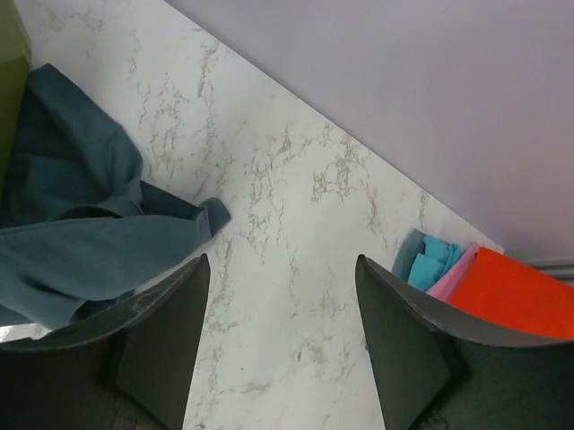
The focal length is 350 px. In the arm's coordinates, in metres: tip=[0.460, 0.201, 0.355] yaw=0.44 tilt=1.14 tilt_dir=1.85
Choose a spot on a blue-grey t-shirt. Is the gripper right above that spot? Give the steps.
Blue-grey t-shirt: pixel (72, 233)
Spot straight below the gripper: (198, 291)
Error right in the picture ≈ -0.126 m
Error up in the picture ≈ 0.045 m
Picture right, in the arm's axes = (cos(yaw), sin(yaw)) = (cos(0.44), sin(0.44)) = (0.905, 0.426)
Picture up, in the arm's axes = (-sin(yaw), cos(yaw)) = (-0.426, 0.905)
Move = error right * picture right + error up * picture up = -0.126 * (0.905, 0.426) + 0.045 * (-0.426, 0.905) = (-0.133, -0.013) m
Target = tip + move = (0.460, 0.201) + (-0.133, -0.013) = (0.327, 0.188) m
Length of the move = sqrt((-0.133)^2 + (-0.013)^2) = 0.134 m
Lined up (within 0.02 m)? 0.134 >= 0.02, so no
